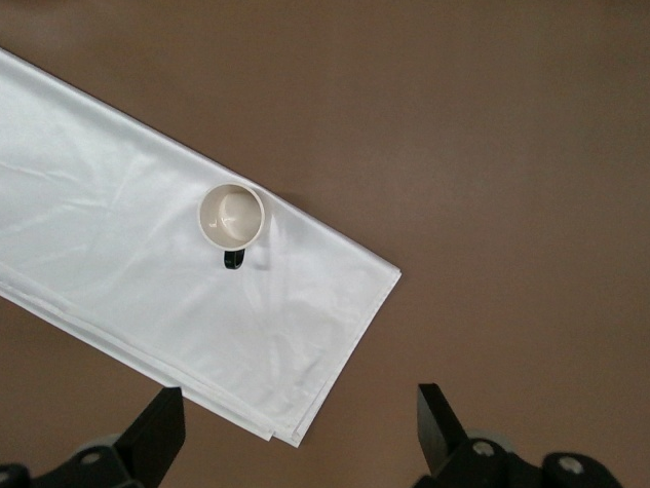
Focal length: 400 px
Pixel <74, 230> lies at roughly 63.9 centimeters from the camera.
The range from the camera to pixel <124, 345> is 64.7 centimeters.
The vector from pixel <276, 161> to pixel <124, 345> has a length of 38.8 centimeters.
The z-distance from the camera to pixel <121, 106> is 62.5 centimeters.
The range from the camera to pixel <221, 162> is 62.4 centimeters.
